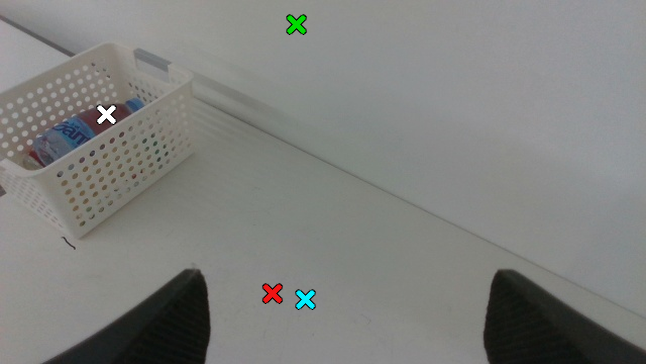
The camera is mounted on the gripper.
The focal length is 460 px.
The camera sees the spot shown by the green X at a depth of 63.8 centimeters.
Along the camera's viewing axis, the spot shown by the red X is 58.8 centimeters out.
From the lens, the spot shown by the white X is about 66.1 centimeters away.
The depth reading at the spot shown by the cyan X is 58.5 centimeters.
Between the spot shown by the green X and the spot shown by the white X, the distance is 30.2 centimeters.
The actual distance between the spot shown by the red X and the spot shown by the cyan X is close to 4.4 centimeters.
